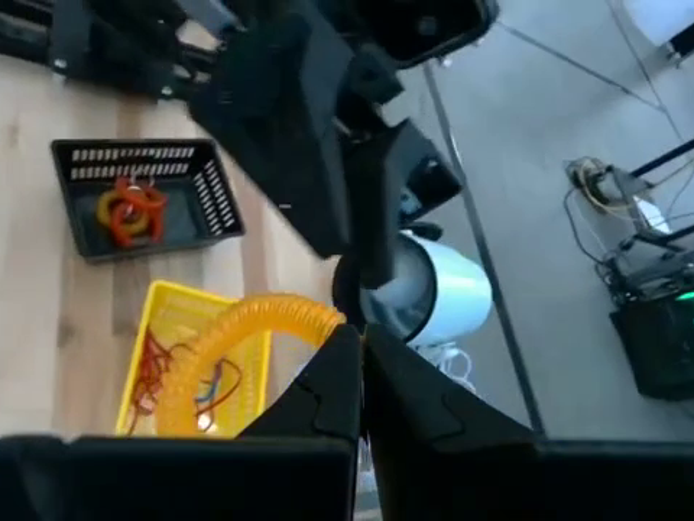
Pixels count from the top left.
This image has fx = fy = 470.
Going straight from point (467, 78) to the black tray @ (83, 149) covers 3.0 meters.
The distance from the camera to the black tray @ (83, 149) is 0.4 meters.
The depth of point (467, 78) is 3.1 meters.
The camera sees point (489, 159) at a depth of 2.8 meters.
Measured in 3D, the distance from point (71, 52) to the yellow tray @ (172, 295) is 0.3 meters.
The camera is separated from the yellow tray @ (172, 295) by 0.4 meters.
